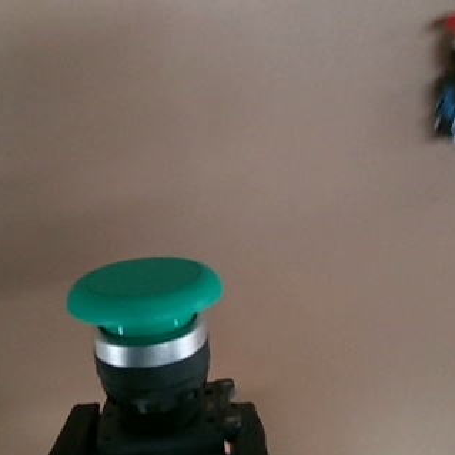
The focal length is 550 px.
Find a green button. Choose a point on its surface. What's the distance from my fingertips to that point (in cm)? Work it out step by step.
Where the fingertips would meet: pixel (163, 431), depth ~ 16.4 cm
Green button: pixel (134, 298), depth ~ 13.4 cm
Forward = object depth - fingertip depth = 13.4 - 16.4 = -3.0 cm
Right of the fingertips ~ -0.5 cm
Down from the fingertips ~ -4.3 cm
Straight-line distance = sqrt(forward**2 + right**2 + down**2) = sqrt((-3.0)**2 + (-0.5)**2 + (-4.3)**2) = 5.3 cm
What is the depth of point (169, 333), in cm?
13.5
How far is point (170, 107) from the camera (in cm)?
34.7
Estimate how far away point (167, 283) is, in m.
0.141
